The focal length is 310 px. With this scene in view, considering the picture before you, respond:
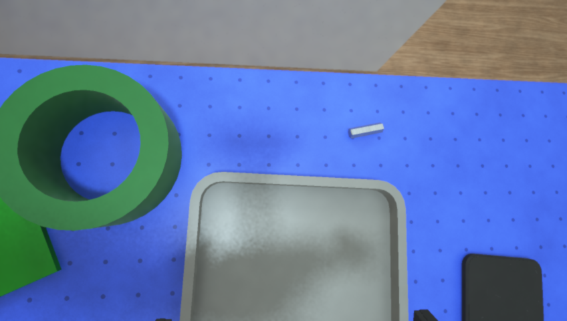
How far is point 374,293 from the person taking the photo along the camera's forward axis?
260mm

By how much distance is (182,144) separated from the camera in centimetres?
26.1

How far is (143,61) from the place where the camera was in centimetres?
89.9

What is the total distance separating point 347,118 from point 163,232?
0.615ft

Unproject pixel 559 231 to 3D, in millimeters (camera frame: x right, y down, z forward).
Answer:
(265, 68, 294)

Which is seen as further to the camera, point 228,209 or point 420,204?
point 420,204

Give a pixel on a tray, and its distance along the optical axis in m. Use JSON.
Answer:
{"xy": [295, 249], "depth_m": 0.256}

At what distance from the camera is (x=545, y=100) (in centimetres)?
31.4

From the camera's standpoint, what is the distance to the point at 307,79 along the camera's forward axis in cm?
28.4

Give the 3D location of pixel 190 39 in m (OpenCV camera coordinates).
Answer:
(-0.239, -0.312, 0.792)

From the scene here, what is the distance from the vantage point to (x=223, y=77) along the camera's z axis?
10.79 inches

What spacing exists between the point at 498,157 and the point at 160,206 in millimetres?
316

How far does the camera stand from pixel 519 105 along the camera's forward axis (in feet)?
1.01

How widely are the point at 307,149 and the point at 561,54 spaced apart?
4.362ft

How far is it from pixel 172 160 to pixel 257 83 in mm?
103

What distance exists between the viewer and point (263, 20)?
71.3 centimetres

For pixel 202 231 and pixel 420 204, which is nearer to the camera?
pixel 202 231

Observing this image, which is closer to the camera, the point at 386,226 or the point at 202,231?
the point at 202,231
